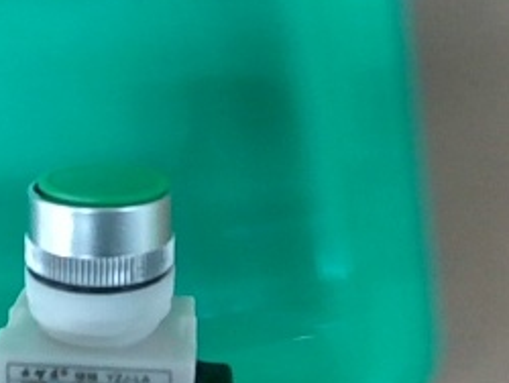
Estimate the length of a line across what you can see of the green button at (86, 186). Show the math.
Real span ≈ 2.5 cm
Endpoints: (35, 186), (167, 186)
Span in pixels = 167 − 35 = 132 px
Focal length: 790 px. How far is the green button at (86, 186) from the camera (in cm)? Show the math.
Depth = focal length × real span / span in pixels = 790 × 2.5 / 132 = 15.0 cm
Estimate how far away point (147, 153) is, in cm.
24.3
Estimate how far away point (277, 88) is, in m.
0.235
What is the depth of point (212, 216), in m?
0.251
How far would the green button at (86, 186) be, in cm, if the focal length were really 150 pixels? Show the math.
Depth = focal length × real span / span in pixels = 150 × 2.5 / 132 = 2.8 cm
